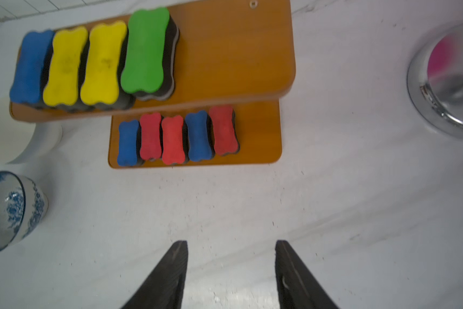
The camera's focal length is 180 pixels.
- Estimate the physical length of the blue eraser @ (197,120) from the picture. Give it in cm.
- About 7 cm.
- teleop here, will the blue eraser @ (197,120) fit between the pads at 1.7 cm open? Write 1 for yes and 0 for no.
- 0
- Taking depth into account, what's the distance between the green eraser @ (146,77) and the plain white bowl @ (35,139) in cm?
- About 30 cm.
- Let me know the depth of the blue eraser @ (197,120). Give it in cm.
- About 28 cm.
